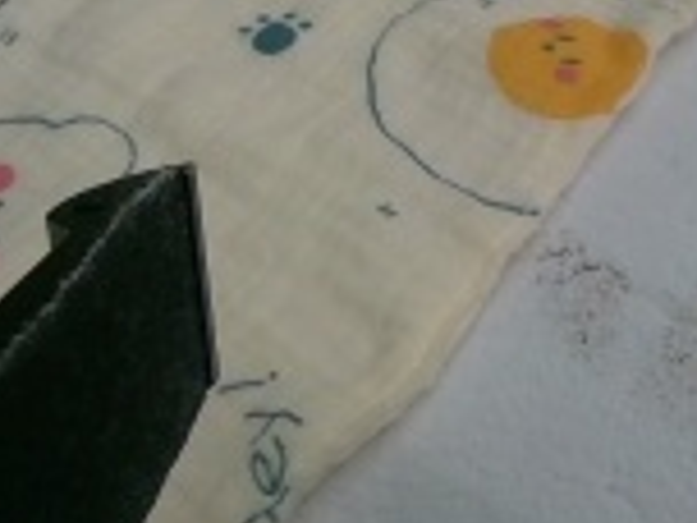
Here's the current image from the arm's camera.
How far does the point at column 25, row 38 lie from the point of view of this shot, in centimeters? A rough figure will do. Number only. 23
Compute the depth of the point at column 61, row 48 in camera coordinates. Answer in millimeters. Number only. 231
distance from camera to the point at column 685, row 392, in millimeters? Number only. 164
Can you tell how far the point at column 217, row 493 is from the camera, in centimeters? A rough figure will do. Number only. 16
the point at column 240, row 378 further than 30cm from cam Nope
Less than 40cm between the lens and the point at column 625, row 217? Yep
